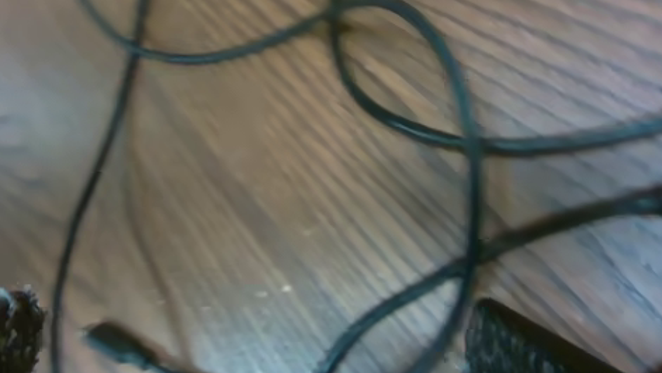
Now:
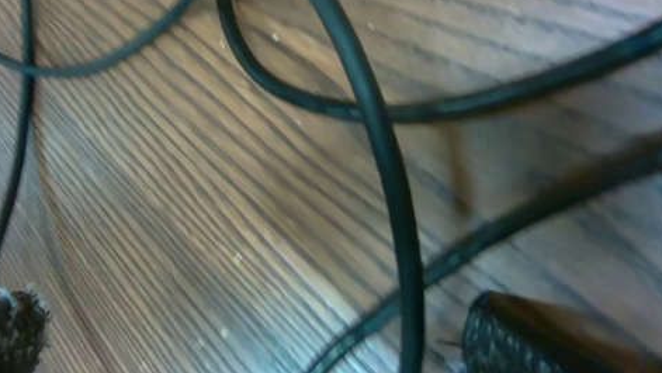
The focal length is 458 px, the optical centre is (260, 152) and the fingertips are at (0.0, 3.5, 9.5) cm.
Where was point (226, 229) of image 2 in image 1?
[302, 209]
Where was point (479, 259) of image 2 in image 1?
[503, 257]
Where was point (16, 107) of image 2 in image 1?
[115, 79]
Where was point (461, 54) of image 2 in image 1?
[515, 110]
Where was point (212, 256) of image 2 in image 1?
[286, 229]
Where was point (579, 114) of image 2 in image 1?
[591, 167]
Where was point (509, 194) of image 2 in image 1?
[531, 214]
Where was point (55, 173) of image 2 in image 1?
[146, 144]
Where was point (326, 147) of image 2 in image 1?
[397, 158]
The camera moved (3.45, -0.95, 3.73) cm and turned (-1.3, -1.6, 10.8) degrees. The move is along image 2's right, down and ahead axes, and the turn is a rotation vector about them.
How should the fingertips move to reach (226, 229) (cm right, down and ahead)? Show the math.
Match in image 1: (302, 209)
Lens distortion: small
With the camera's turn undone = (302, 209) rotated by (1.3, 1.6, -10.8) degrees = (324, 189)
Parallax in x = 324 − 226 = 98 px
Pixels from centre = 324 − 260 = 64 px
Depth = (focal length × move right − pixels from centre × move ahead) ÷ parallax = (458 × 3.45 − 64 × 3.73) ÷ 98 = (1580.1 − 238.72) ÷ 98 = 1341.38 ÷ 98 = 13.7 cm
Right of the camera = (x − centre x) × depth ÷ focal length = (226 − 260) × 13.7 ÷ 458 = -1.0 cm
Down from the camera = (y − centre y) × depth ÷ focal length = (229 − 152) × 13.7 ÷ 458 = 2.3 cm
Offset = (right, down, depth) − fingertips = (-1.0, 2.3, 13.7) − (0.0, 3.5, 9.5) = (-1.0, -1.2, 4.2) cm
Between the fingers? no
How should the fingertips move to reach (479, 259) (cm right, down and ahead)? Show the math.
Match in image 1: (503, 257)
Lens distortion: small
With the camera's turn undone = (503, 257) rotated by (1.3, 1.6, -10.8) degrees = (533, 199)
Parallax in y = 199 − 259 = -60 px
Pixels from centre = 199 − 152 = 47 px
Depth = (focal length × move down − pixels from centre × move ahead) ÷ parallax = (458 × (-0.95) − 47 × 3.73) ÷ (-60) = (-435.1 − 175.31) ÷ (-60) = -610.41 ÷ (-60) = 10.2 cm
Right of the camera = (x − centre x) × depth ÷ focal length = (479 − 260) × 10.2 ÷ 458 = 4.9 cm
Down from the camera = (y − centre y) × depth ÷ focal length = (259 − 152) × 10.2 ÷ 458 = 2.4 cm
Offset = (right, down, depth) − fingertips = (4.9, 2.4, 10.2) − (0.0, 3.5, 9.5) = (4.9, -1.1, 0.7) cm
Between the fingers? maybe
